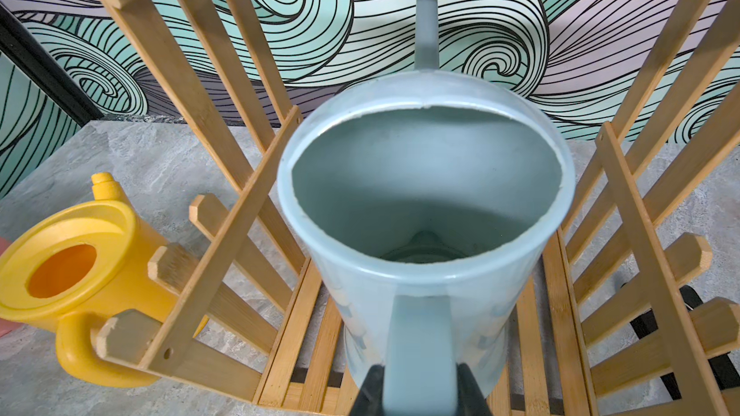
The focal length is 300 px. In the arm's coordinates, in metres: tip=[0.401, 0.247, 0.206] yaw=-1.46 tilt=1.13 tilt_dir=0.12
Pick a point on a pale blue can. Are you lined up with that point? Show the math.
Pale blue can: at (423, 277)
Where the gripper would land if lowered straight down: (415, 379)
Offset right in the picture ≈ 0.004 m
Offset up in the picture ≈ 0.024 m
Picture right, in the arm's axes = (cos(yaw), sin(yaw)) = (cos(-1.46), sin(-1.46)) = (0.111, -0.994)
Picture up, in the arm's axes = (-sin(yaw), cos(yaw)) = (0.994, 0.111)
Move = offset right × picture right + offset up × picture up = 0.004 × (0.111, -0.994) + 0.024 × (0.994, 0.111) = (0.024, -0.001) m
New position = tip + move = (0.401, 0.247) + (0.024, -0.001) = (0.425, 0.246) m
Length of the move = √(0.024² + (-0.001)²) = 0.024 m
Lined up (within 0.02 m)? 0.024 ≥ 0.02, so no
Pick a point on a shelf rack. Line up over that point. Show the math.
Shelf rack: at (278, 374)
Where the gripper would land if lowered straight down: (415, 379)
Offset right in the picture ≈ -0.125 m
Offset up in the picture ≈ 0.036 m
Picture right, in the arm's axes = (cos(yaw), sin(yaw)) = (cos(-1.46), sin(-1.46)) = (0.111, -0.994)
Picture up, in the arm's axes = (-sin(yaw), cos(yaw)) = (0.994, 0.111)
Move = offset right × picture right + offset up × picture up = -0.125 × (0.111, -0.994) + 0.036 × (0.994, 0.111) = (0.022, 0.128) m
New position = tip + move = (0.401, 0.247) + (0.022, 0.128) = (0.423, 0.375) m
Length of the move = √(0.022² + 0.128²) = 0.130 m
Lined up before the move (within 0.02 m)? 0.130 ≥ 0.02, so no
